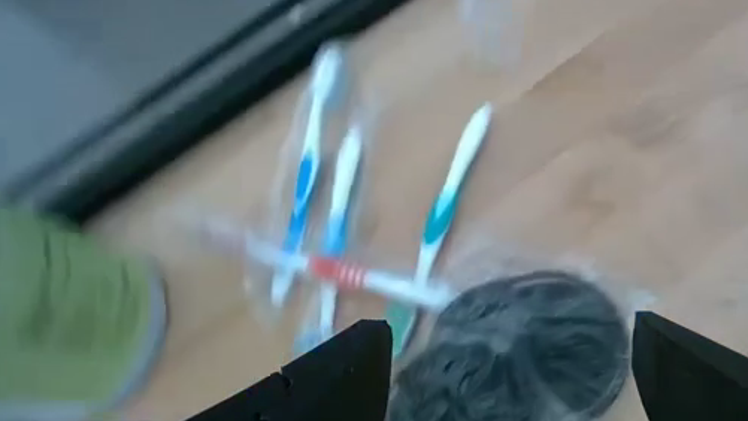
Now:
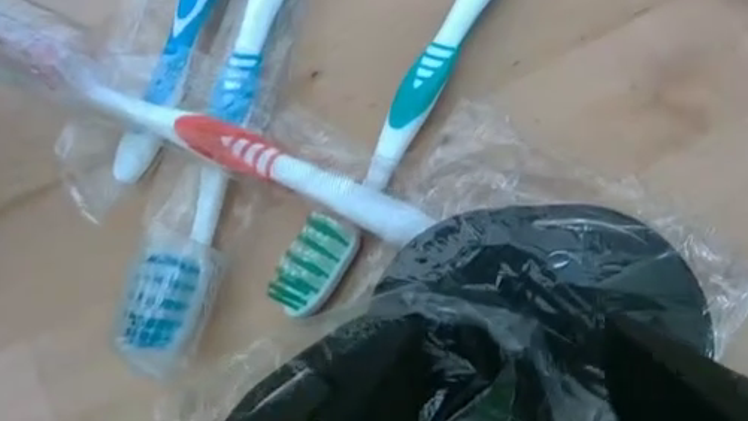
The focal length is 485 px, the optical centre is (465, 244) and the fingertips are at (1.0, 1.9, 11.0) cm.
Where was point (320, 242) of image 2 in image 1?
[395, 317]
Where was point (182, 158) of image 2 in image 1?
[310, 282]
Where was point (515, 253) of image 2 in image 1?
[505, 306]
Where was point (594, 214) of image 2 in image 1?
[549, 276]
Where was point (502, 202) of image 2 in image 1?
[496, 276]
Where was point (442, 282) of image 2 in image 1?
[465, 326]
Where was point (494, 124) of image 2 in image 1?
[485, 232]
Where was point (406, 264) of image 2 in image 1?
[445, 320]
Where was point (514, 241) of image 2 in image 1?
[502, 298]
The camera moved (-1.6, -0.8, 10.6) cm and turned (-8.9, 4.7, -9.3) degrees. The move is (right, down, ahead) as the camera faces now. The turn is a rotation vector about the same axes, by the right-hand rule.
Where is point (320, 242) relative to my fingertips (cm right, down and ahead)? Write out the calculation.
Match in image 1: (395, 317)
Lens distortion: small
Corrected for the turn = (395, 317) rotated by (8.9, -4.7, 9.3) degrees = (350, 226)
Shift in x = 350 - 320 = 30 px
Pixels from centre = 350 - 465 = -115 px
Depth = (focal length · move right - pixels from centre · move ahead) / shift = (485 · (-1.6) - (-115) · 10.6) / 30 = (-776 - (-1219)) / 30 = 443 / 30 = 14.8 cm
Right of the camera = (x - centre x) · depth / focal length = (320 - 465) · 14.8 / 485 = -4.4 cm
Down from the camera = (y - centre y) · depth / focal length = (242 - 244) · 14.8 / 485 = -0.1 cm
Offset = (right, down, depth) - fingertips = (-4.4, -0.1, 14.8) - (1.0, 1.9, 11.0) = (-5.4, -2.0, 3.8) cm
Would the fingertips close on that exact spot? no
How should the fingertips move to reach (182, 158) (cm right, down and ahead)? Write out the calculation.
Match in image 1: (310, 282)
Lens distortion: small
Corrected for the turn = (310, 282) rotated by (8.9, -4.7, 9.3) degrees = (266, 177)
Shift in x = 266 - 182 = 84 px
Pixels from centre = 266 - 465 = -199 px
Depth = (focal length · move right - pixels from centre · move ahead) / shift = (485 · (-1.6) - (-199) · 10.6) / 84 = (-776 - (-2109.4)) / 84 = 1333.4 / 84 = 15.9 cm
Right of the camera = (x - centre x) · depth / focal length = (182 - 465) · 15.9 / 485 = -9.3 cm
Down from the camera = (y - centre y) · depth / focal length = (158 - 244) · 15.9 / 485 = -2.8 cm
Offset = (right, down, depth) - fingertips = (-9.3, -2.8, 15.9) - (1.0, 1.9, 11.0) = (-10.3, -4.7, 4.9) cm
Would the fingertips close on that exact spot? no
